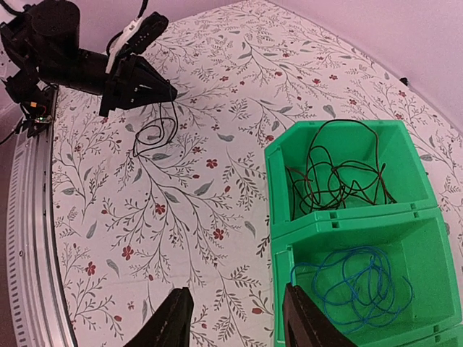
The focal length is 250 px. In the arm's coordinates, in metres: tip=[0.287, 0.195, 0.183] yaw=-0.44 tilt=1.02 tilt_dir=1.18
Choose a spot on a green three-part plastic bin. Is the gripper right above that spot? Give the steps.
Green three-part plastic bin: at (407, 228)
Going straight down, the gripper lands at: (251, 307)
Offset right in the picture ~ 0.168 m
Offset up in the picture ~ 0.052 m
Picture right, in the arm's axes = (cos(yaw), sin(yaw)) = (cos(-0.44), sin(-0.44)) = (0.905, -0.426)
Picture up, in the arm's axes = (-sin(yaw), cos(yaw)) = (0.426, 0.905)
Move = offset right * picture right + offset up * picture up = 0.168 * (0.905, -0.426) + 0.052 * (0.426, 0.905) = (0.174, -0.025) m
Target = tip + move = (0.287, 0.195) + (0.174, -0.025) = (0.461, 0.170) m
Length of the move = sqrt(0.174**2 + (-0.025)**2) = 0.176 m
Lined up (within 0.02 m)? 0.176 >= 0.02, so no
